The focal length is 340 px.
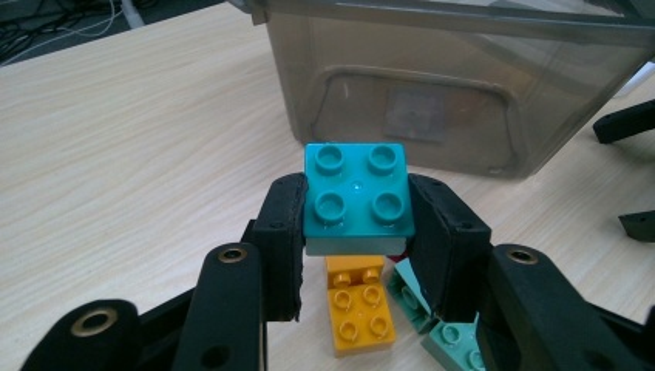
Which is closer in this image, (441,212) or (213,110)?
(441,212)

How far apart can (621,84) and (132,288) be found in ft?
1.00

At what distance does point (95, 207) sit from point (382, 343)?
0.22 meters

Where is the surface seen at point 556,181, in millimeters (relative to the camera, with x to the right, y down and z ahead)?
(177, -3, 257)

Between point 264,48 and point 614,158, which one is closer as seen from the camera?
point 614,158

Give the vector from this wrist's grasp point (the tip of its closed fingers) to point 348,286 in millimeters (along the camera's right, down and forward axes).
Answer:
(2, 49, 74)

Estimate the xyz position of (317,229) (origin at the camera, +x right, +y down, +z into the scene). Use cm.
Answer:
(-0.3, 1.3, 9.6)

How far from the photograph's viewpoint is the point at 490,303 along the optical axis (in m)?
0.07

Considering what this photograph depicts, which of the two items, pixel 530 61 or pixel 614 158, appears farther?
pixel 614 158

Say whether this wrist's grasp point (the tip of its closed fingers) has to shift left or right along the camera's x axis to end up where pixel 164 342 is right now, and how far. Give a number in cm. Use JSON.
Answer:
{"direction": "left", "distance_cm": 4.0}

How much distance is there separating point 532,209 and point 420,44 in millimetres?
150

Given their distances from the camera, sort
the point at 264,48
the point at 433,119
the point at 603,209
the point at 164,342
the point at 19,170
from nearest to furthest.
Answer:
the point at 164,342
the point at 433,119
the point at 603,209
the point at 19,170
the point at 264,48

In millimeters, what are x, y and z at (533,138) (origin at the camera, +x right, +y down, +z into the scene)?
(133, -31, 216)

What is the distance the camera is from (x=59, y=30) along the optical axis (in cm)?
165.6

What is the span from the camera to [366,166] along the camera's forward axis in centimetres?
11.3

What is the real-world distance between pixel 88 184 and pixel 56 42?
1.86 m

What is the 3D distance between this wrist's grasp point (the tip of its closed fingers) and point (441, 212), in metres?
0.04

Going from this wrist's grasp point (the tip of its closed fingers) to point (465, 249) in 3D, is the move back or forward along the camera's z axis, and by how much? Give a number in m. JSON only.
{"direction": "back", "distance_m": 0.040}

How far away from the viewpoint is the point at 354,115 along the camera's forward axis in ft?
0.76

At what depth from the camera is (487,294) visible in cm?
7.2

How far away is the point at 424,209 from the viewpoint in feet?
0.29

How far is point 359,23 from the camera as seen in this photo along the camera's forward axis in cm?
17.2

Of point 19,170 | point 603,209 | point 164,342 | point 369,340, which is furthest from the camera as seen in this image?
point 19,170

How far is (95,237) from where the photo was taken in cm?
22.9

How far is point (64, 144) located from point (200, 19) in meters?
0.23

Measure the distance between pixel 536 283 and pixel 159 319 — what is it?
0.07m

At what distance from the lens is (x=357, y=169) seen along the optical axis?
0.11 m
